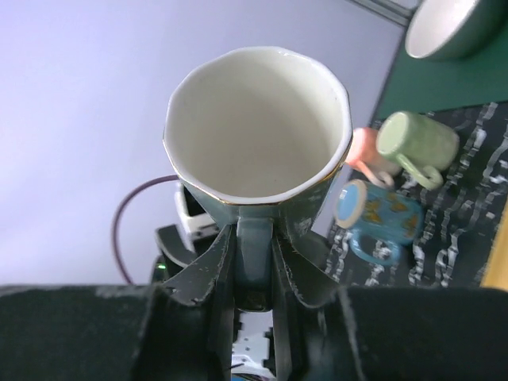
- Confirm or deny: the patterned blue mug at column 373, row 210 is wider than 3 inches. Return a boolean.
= True
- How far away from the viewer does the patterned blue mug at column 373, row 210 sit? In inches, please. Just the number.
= 18.8
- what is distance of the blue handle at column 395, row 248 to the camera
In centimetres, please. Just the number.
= 50.6
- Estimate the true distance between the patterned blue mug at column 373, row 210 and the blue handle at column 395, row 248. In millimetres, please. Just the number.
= 84
